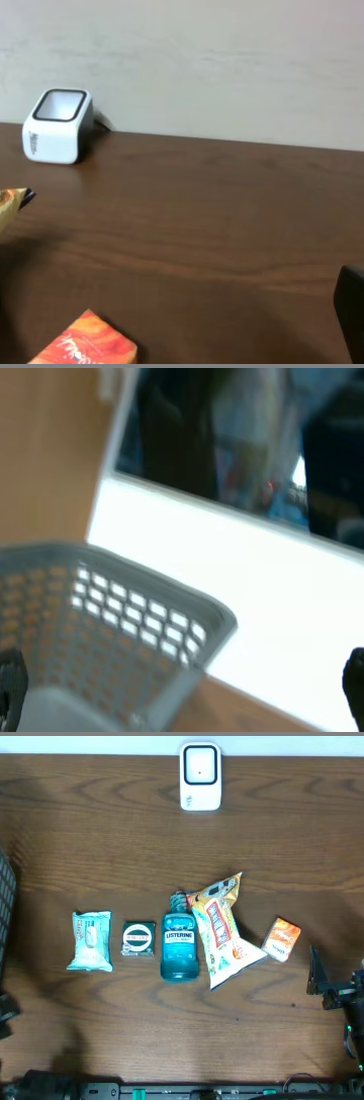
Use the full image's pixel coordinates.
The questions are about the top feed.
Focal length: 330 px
Between the spot at <267, 77> and the box seen at <86, 348>, what's closest to the camera?
Options: the spot at <267, 77> | the box seen at <86, 348>
the box seen at <86, 348>
Distance, the box seen at <86, 348> to the spot at <357, 222>?
Options: 33.2 cm | 69.9 cm
33.2 cm
The spot at <362, 326> — depth?
Options: 8.5 cm | 5.5 cm | 13.1 cm
8.5 cm
I'd like the distance from the camera to the spot at <357, 222>.
Options: 27.8 cm | 57.6 cm | 40.0 cm
40.0 cm
